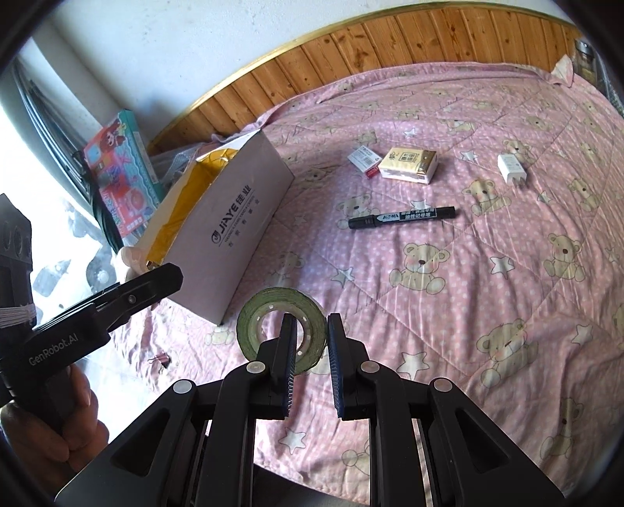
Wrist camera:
further back: point (429,295) or point (340,56):
point (340,56)
point (141,314) z distance from camera (m):
0.483
point (408,240) camera range (m):
0.266
d(point (497,247), point (408,240)) (m):
0.109
lens-to-point (497,247) distance (m):
0.202
Euclidean distance point (340,56) to point (387,173) (m):
0.480
point (387,173) distance from lens (m):
0.327
distance between point (141,314) and point (369,295) (m):
0.545
